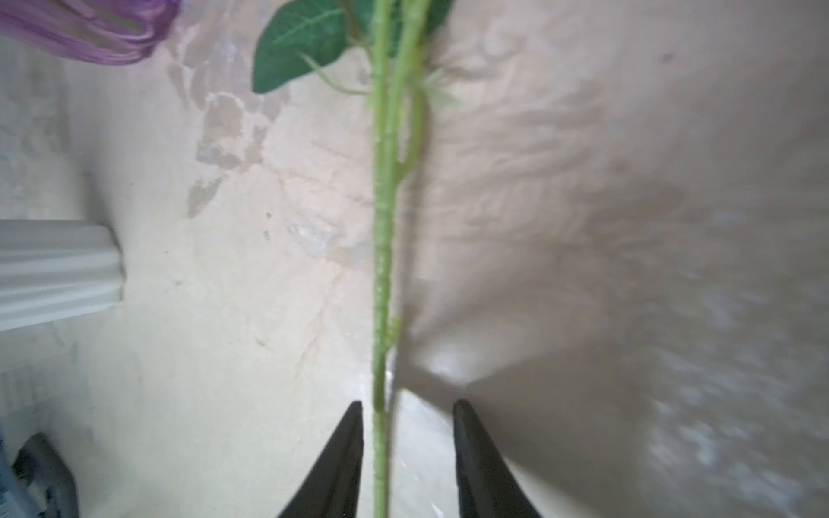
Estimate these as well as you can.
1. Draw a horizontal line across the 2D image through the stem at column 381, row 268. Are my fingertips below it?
yes
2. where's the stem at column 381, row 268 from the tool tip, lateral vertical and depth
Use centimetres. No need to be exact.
1 centimeter left, then 4 centimeters up, then 3 centimeters forward
